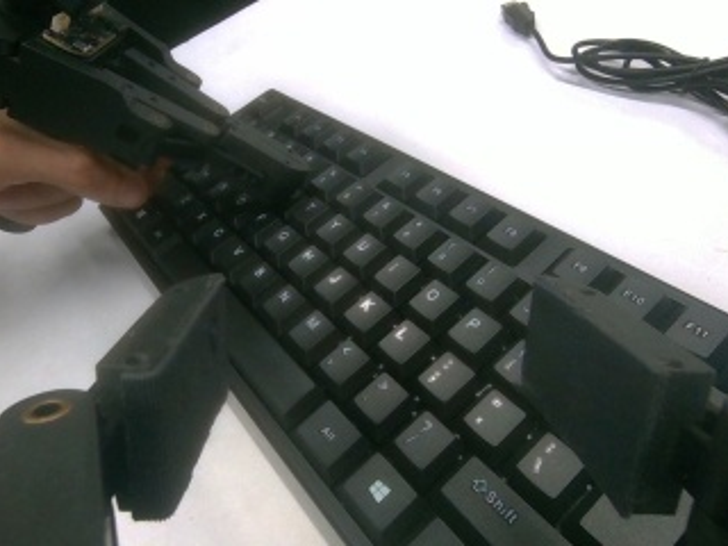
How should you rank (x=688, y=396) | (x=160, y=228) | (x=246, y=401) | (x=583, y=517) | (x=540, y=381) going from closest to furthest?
(x=688, y=396), (x=540, y=381), (x=583, y=517), (x=246, y=401), (x=160, y=228)

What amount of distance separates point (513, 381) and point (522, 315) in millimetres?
24

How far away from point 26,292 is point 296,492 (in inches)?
7.79

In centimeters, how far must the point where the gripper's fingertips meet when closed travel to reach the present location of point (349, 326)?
6.8

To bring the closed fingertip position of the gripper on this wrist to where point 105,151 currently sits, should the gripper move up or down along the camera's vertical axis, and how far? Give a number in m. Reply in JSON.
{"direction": "up", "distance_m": 0.053}

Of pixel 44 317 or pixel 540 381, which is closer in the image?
pixel 540 381

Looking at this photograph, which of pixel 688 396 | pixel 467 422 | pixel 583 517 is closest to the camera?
pixel 688 396

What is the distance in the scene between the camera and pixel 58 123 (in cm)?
17.5

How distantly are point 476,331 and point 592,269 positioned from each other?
0.147 ft

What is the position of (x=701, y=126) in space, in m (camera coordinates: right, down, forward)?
(0.156, -0.068, 0.239)

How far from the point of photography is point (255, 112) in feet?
0.956

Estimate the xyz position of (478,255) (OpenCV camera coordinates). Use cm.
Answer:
(4.2, -0.6, 18.6)

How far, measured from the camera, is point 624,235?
8.12 inches

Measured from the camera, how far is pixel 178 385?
0.072 metres

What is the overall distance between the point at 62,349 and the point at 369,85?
0.780 feet

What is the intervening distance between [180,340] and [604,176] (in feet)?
0.704

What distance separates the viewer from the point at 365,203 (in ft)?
0.714

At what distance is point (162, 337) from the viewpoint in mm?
74

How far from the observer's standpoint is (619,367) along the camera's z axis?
7.6cm

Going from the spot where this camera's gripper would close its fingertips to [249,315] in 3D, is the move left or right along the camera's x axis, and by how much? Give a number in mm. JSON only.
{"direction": "left", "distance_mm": 47}

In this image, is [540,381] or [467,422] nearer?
[540,381]

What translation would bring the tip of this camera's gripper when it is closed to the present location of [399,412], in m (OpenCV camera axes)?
(0.009, 0.037, 0.041)

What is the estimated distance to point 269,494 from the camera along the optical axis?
164mm

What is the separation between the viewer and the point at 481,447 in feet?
0.471

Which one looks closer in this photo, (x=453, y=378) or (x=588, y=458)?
(x=588, y=458)

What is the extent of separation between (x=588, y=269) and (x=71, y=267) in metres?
0.255

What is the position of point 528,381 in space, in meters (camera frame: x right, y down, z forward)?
(0.033, 0.022, 0.102)
